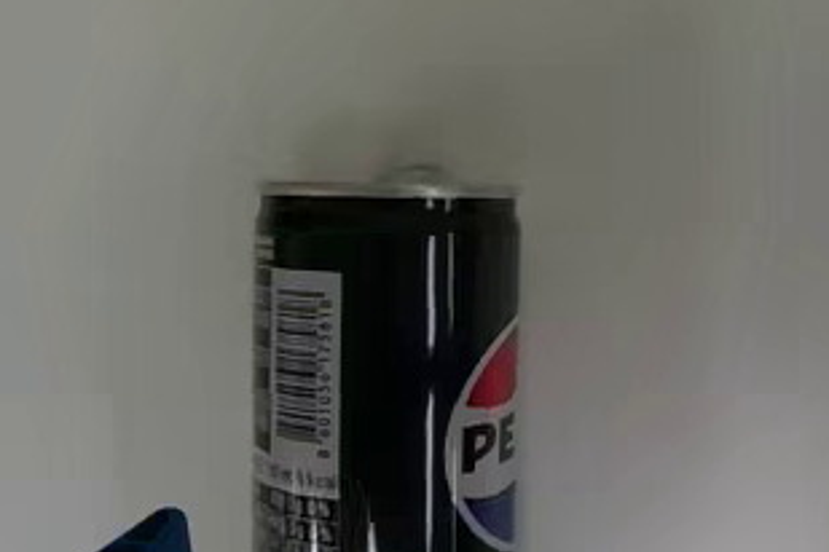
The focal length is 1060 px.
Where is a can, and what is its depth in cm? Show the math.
Pixel: (384, 459)
Endpoints: (253, 458), (516, 458)
Span in pixels = 516 - 253 = 263 px
Real span ~ 5.0 cm
Depth = focal length * real span / span in pixels = 1060 * 5.0 / 263 = 20.2 cm
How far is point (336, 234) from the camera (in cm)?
18.7
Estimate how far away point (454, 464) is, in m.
0.194
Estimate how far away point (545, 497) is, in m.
0.238
